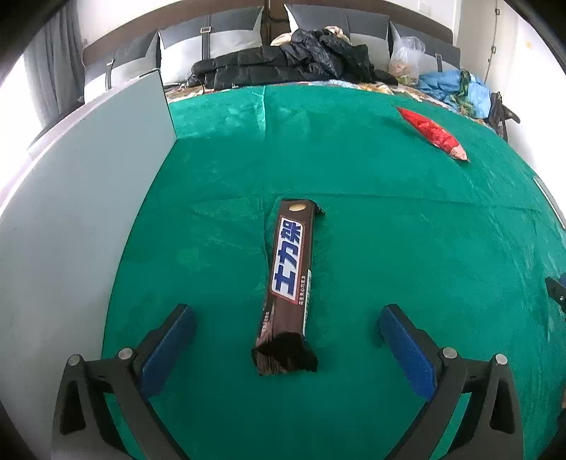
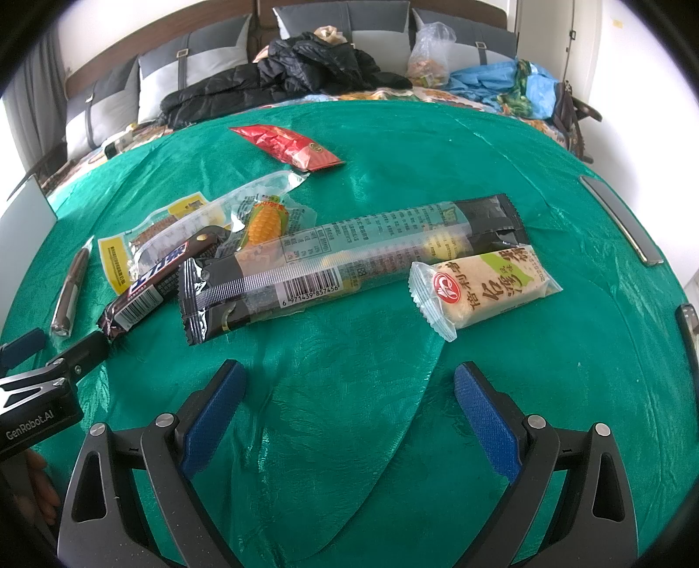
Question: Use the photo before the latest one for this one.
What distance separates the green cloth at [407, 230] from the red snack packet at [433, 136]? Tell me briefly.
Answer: Somewhere around 19.1 centimetres.

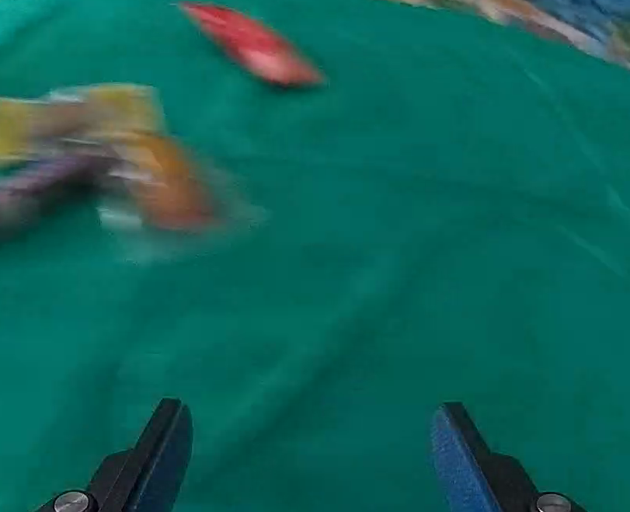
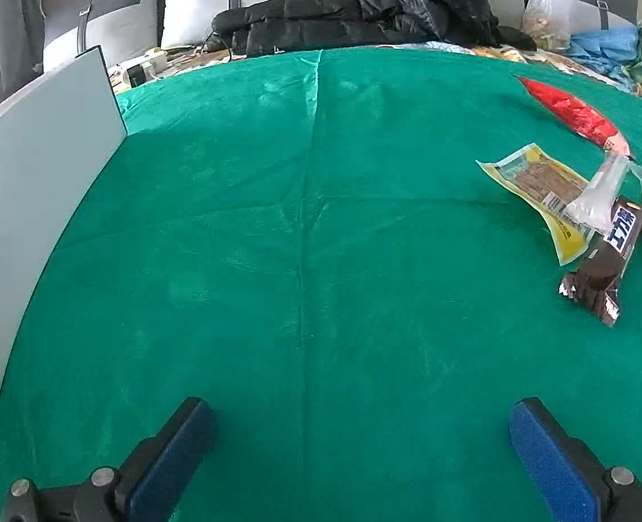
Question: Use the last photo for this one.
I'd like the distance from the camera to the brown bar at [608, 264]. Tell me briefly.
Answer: Looks like 11.9 centimetres.

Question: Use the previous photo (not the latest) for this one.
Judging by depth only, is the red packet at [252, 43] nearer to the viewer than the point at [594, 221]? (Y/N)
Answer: N

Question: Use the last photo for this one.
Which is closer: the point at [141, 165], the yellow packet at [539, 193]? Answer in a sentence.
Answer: It looks like the yellow packet at [539, 193] is nearer.

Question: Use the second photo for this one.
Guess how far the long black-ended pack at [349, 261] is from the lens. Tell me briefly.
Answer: 12.8 centimetres.

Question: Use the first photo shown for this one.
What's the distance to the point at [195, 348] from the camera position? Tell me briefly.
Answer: 9.9 centimetres or so.

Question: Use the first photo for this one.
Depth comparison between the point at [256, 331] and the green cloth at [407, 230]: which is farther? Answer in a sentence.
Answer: That would be the green cloth at [407, 230].

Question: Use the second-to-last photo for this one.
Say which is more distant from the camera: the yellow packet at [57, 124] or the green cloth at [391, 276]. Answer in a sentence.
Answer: The yellow packet is deeper.

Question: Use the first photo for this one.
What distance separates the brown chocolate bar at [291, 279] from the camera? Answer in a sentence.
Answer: The camera is 10.0 centimetres from the brown chocolate bar at [291, 279].

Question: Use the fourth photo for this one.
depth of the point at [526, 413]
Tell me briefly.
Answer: Approximately 8.6 centimetres.

